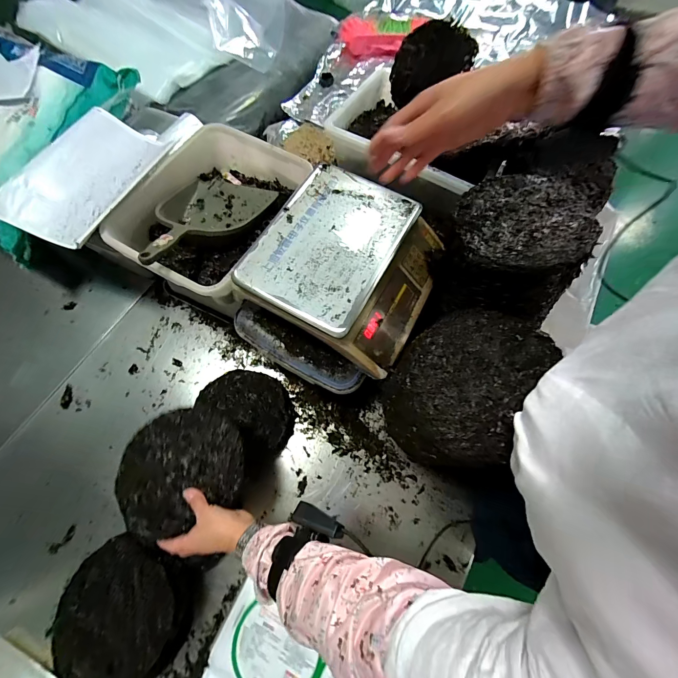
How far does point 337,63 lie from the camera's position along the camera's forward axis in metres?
0.996

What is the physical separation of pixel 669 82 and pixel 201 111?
1124 millimetres

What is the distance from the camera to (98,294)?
864 millimetres

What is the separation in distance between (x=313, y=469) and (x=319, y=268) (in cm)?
44.5

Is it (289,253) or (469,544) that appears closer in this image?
(289,253)

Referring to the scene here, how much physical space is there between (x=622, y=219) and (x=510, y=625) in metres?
1.150

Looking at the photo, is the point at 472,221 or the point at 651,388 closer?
the point at 651,388

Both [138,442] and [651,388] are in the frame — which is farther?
[138,442]

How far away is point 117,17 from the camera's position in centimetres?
108.1

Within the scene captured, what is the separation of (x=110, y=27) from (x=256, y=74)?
540 mm

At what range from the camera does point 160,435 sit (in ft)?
1.848

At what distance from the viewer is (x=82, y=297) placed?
0.860m

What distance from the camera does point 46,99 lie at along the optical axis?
79.9cm

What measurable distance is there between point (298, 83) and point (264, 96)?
0.661 feet

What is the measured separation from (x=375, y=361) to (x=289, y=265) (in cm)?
22.9

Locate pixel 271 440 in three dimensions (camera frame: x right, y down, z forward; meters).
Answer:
(-0.149, 0.223, 0.695)

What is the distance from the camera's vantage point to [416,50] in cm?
71.6

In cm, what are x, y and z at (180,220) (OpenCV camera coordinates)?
(-37.7, -28.2, 75.0)

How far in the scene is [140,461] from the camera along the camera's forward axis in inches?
21.19

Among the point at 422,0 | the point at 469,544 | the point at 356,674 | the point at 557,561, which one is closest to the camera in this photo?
the point at 557,561

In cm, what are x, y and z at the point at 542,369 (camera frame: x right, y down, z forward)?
(27.1, 4.0, 42.2)

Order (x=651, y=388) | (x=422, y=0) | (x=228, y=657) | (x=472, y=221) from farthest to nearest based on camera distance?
(x=422, y=0), (x=228, y=657), (x=472, y=221), (x=651, y=388)

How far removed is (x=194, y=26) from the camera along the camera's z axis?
1.038 m
